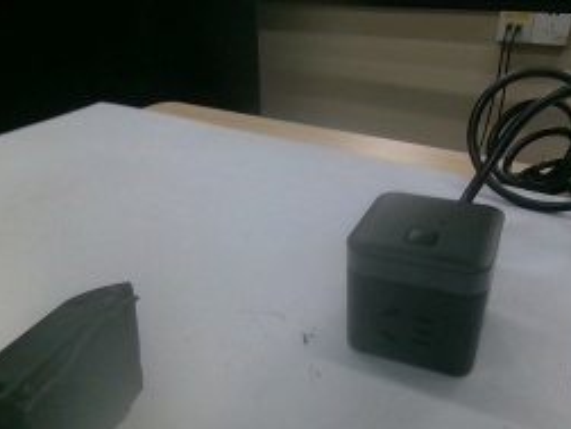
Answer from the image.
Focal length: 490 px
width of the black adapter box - 58 mm
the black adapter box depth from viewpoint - 203 mm
